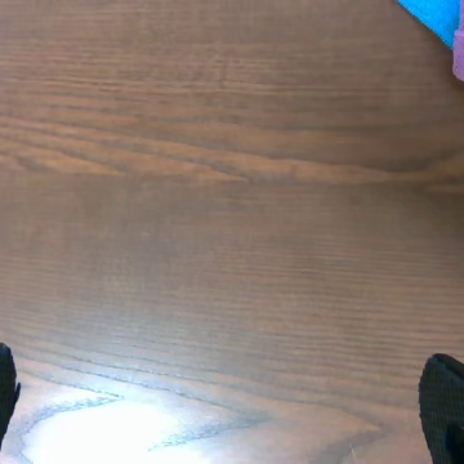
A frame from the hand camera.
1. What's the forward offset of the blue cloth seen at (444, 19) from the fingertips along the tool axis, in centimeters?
roughly 31.3 cm
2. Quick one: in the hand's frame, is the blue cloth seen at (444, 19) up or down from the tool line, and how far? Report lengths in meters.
0.087 m up
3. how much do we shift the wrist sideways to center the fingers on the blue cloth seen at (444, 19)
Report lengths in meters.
0.187 m right
